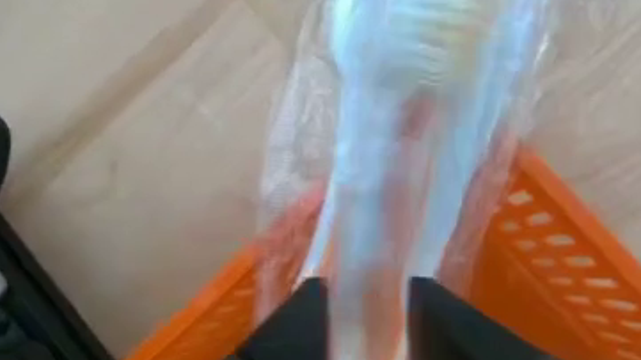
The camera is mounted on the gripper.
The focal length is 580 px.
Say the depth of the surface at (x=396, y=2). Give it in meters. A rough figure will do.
Approximately 0.13 meters.
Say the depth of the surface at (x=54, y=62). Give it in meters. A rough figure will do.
Approximately 0.21 meters.
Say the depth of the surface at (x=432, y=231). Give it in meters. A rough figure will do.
Approximately 0.12 meters.
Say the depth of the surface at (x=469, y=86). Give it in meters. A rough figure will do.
Approximately 0.12 meters.
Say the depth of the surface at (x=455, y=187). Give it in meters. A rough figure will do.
Approximately 0.13 meters.
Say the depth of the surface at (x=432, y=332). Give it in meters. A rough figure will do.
Approximately 0.09 meters.
